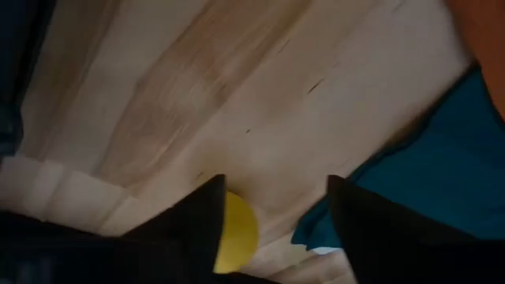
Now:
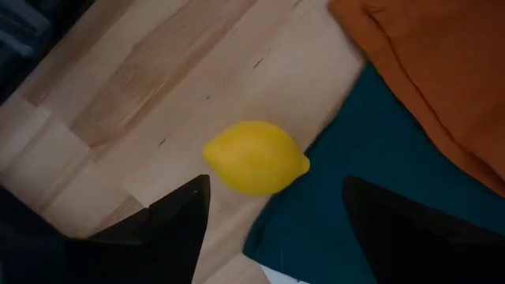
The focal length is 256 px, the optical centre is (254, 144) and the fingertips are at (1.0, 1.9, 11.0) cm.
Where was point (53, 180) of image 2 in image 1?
[96, 213]
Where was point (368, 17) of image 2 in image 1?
out of view
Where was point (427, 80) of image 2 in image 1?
out of view
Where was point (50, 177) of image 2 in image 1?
[91, 212]
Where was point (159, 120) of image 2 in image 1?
[193, 157]
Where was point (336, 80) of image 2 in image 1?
[422, 90]
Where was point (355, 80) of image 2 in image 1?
[453, 84]
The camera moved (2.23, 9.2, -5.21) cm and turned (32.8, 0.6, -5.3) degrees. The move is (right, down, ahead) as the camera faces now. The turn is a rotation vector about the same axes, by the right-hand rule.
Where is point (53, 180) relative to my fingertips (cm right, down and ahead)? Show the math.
Match in image 1: (96, 213)
Lens distortion: small
Without the rotation = (96, 213) rotated by (-32.8, -0.6, 5.3) degrees = (9, 402)
Parallax in y = 402 - 180 = 222 px
Pixels from centre = 402 - 144 = 258 px
Depth = (focal length × move down - pixels from centre × move ahead) / parallax = (256 × 9.2 - 258 × (-5.21)) / 222 = (2355.2 - (-1344.18)) / 222 = 3699.38 / 222 = 16.7 cm
Right of the camera ≈ -13.3 cm
Down from the camera ≈ 2.4 cm
From the fingertips = (right, down, depth) - fingertips = (-13.3, 2.4, 16.7) - (1.0, 1.9, 11.0) = (-14.3, 0.5, 5.7) cm
Between the fingers? no
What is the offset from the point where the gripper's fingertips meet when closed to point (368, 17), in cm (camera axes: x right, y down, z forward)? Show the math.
Match in image 1: out of view, so can't triangulate
Depth by eye ≈ 15.4 cm
Right of the camera ≈ 7.0 cm
Down from the camera ≈ -7.7 cm
From the fingertips = (right, down, depth) - fingertips = (7.0, -7.7, 15.4) - (1.0, 1.9, 11.0) = (6.0, -9.6, 4.4) cm
Between the fingers? no
